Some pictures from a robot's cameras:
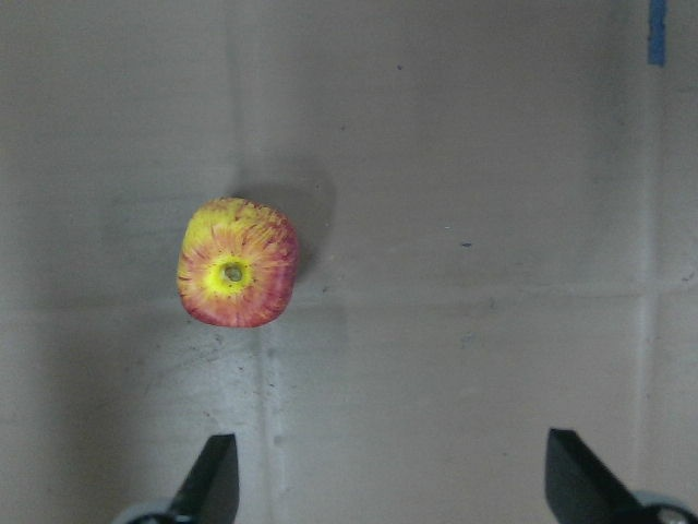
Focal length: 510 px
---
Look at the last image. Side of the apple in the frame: left.
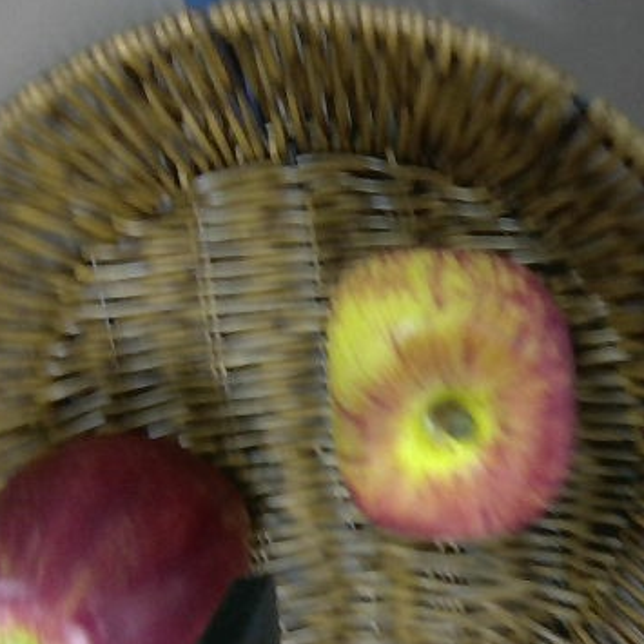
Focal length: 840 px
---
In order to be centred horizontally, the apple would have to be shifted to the left.
